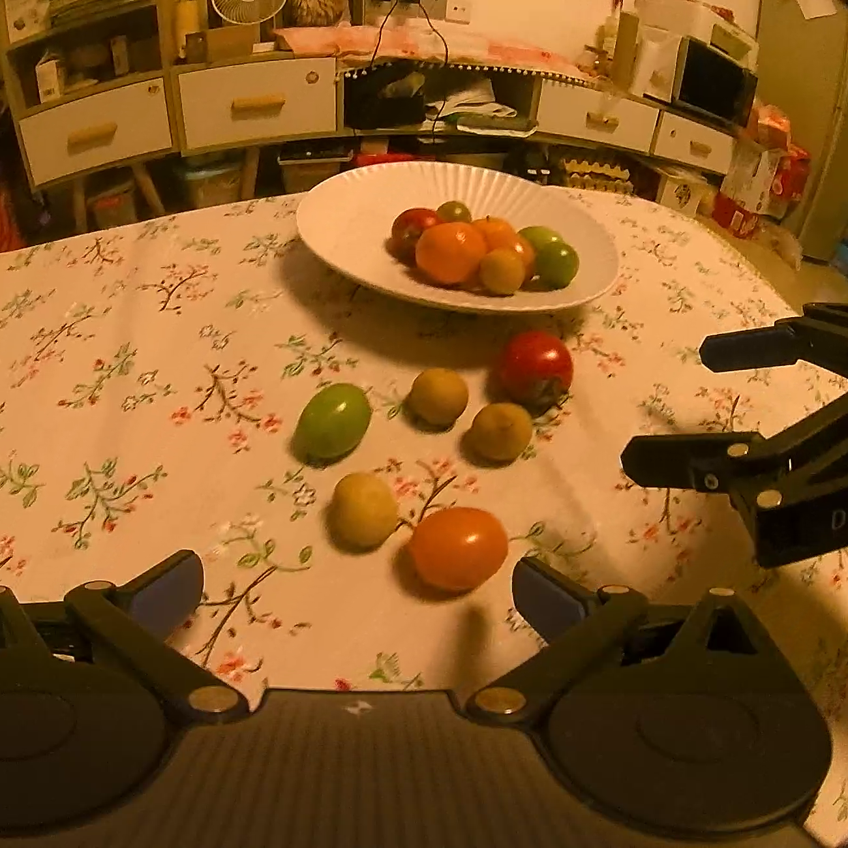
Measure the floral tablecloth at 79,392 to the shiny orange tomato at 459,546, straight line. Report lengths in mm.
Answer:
212mm.
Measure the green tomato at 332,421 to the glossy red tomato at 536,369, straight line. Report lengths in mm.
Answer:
98mm.
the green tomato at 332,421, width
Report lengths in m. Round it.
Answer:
0.03m.
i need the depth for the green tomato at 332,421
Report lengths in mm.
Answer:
202mm.
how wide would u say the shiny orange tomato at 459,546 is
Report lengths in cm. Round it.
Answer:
4cm.
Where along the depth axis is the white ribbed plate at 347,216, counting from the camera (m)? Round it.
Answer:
0.31m.
